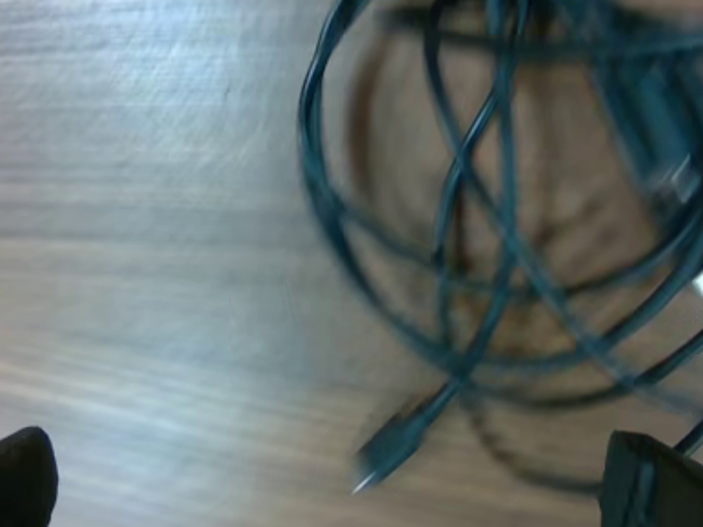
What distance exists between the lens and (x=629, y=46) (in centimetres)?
15.0

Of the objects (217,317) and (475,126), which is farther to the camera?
(217,317)

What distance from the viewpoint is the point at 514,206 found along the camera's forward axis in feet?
0.55

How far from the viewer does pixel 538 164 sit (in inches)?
6.45

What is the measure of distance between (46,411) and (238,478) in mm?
85

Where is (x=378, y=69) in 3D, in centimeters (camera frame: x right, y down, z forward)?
(0.8, -5.6, 17.0)

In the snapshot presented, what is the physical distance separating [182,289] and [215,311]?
0.046 ft

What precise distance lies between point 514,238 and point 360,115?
5.8 centimetres

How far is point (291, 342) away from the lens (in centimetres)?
19.6

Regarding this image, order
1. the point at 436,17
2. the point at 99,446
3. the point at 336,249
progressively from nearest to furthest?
the point at 436,17 < the point at 336,249 < the point at 99,446

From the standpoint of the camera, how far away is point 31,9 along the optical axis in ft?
0.64

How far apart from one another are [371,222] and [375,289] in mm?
21

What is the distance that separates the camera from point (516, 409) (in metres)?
0.18

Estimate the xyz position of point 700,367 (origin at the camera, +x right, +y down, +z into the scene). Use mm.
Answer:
(96, 29, 164)

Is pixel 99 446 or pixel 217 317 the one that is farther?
pixel 99 446

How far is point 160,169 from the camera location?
0.641ft

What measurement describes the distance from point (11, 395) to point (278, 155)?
153 millimetres

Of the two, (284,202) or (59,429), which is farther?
(59,429)

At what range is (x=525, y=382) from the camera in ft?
0.58

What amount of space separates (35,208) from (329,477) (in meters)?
0.14

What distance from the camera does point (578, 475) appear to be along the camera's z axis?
0.590 feet

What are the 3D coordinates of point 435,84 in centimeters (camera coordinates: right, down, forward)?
(2.4, -5.1, 16.6)

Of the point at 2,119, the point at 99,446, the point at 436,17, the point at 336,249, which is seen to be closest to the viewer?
the point at 436,17
